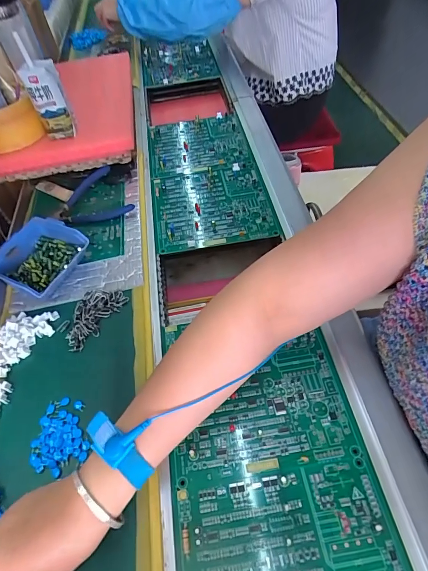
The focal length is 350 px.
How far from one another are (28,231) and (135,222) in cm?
14.8

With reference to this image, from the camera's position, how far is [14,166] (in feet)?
1.828

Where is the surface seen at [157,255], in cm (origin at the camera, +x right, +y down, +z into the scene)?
(-8.2, -4.5, 51.1)

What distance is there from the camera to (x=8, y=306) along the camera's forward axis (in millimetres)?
463

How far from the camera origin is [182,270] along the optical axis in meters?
0.631

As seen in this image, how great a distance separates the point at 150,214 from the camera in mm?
557

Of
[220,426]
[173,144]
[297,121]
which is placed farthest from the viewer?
[297,121]

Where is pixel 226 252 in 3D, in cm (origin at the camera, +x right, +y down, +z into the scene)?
(2.3, -5.9, 62.9)

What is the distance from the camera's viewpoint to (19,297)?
1.537ft

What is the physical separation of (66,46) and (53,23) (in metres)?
0.180

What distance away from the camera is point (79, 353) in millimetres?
415

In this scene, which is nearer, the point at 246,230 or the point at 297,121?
the point at 246,230

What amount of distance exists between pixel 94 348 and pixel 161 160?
0.384m

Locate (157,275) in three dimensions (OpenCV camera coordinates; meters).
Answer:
(-0.079, -0.014, 0.486)

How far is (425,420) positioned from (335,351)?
14.1 cm

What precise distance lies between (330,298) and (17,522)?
0.990 ft

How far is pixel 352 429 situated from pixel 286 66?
946mm

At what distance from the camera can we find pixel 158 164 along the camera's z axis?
0.642m

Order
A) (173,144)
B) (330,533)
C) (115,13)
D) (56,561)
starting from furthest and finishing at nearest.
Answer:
(115,13) > (173,144) > (330,533) > (56,561)

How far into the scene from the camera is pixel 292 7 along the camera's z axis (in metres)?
0.841

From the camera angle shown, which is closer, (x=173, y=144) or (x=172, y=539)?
(x=172, y=539)

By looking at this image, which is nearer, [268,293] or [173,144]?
[268,293]

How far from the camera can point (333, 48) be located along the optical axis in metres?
0.980
